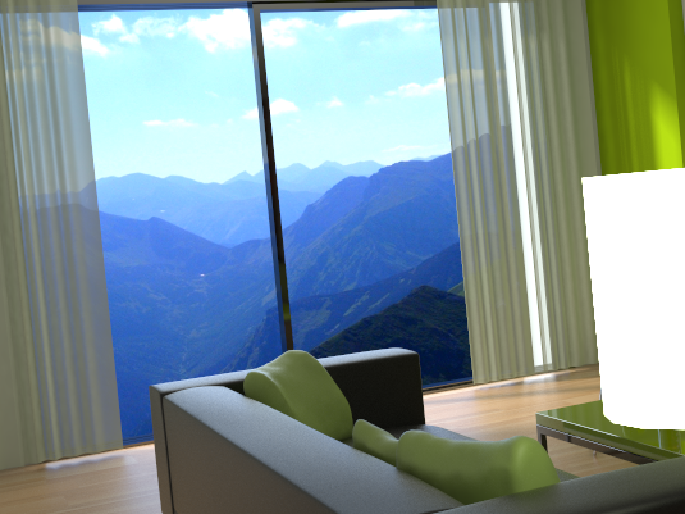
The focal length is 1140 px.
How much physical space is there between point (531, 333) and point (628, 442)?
3334 millimetres

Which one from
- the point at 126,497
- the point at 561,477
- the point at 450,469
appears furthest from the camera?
the point at 126,497

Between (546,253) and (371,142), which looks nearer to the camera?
(546,253)

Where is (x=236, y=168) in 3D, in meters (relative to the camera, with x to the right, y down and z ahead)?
(-1.19, -1.00, 12.90)

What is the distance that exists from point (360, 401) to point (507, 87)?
3.25 meters

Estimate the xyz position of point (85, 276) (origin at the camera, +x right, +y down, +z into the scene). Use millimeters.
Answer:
(-1359, 99, 6200)

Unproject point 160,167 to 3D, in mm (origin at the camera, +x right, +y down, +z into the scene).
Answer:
(-1984, -989, 12683)

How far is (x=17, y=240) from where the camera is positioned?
6.08 metres

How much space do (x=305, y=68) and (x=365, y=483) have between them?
10802 millimetres

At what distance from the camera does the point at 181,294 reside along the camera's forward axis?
1278cm

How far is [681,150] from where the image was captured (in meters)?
6.56

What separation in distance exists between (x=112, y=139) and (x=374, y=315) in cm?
350

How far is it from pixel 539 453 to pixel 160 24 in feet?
36.1

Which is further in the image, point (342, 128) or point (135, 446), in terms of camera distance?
point (342, 128)

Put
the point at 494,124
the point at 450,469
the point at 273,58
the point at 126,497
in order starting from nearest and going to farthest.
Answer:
the point at 450,469
the point at 126,497
the point at 494,124
the point at 273,58

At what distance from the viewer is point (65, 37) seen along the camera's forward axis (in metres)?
6.15

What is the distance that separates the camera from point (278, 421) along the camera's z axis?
10.9 feet

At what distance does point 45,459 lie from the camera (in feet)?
20.3

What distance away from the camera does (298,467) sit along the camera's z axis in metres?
2.75

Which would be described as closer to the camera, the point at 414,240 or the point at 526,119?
the point at 526,119

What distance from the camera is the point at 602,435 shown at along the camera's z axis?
3938mm

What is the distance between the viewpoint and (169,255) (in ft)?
41.8

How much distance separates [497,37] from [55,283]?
3.00m
